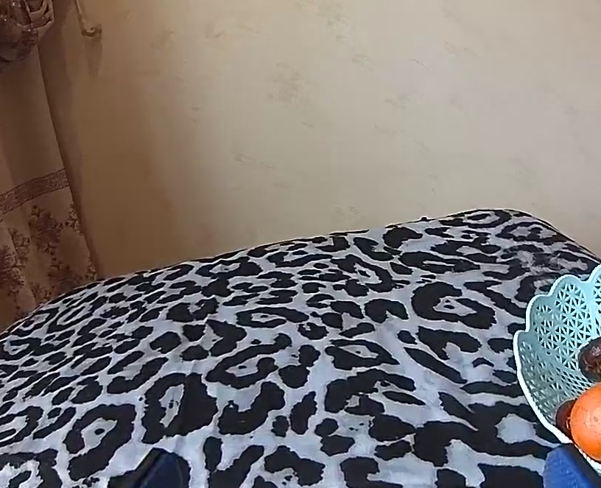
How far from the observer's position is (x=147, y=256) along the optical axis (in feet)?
3.982

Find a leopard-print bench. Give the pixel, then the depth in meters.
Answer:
[255, 364], 0.364 meters

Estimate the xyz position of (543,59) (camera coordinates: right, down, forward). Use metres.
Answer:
(0.553, -0.468, 0.912)

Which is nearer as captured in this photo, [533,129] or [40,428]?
[40,428]

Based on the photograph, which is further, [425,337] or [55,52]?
[55,52]

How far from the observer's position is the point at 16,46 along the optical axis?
85.4cm

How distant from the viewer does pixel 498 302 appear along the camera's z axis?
14.97 inches

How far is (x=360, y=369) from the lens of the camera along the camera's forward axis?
334mm

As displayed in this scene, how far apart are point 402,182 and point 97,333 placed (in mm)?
786

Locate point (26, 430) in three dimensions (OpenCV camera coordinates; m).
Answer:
(-0.256, 0.153, 0.333)

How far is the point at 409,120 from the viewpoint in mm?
1013

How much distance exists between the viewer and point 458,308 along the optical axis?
38.3 centimetres

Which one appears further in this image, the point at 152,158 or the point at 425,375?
the point at 152,158

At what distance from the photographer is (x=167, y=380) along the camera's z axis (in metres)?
0.364

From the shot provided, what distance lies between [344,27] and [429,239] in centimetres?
66.4

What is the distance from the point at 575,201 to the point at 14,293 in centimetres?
134.5

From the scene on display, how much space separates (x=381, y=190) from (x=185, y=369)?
791mm

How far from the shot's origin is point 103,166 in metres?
1.148
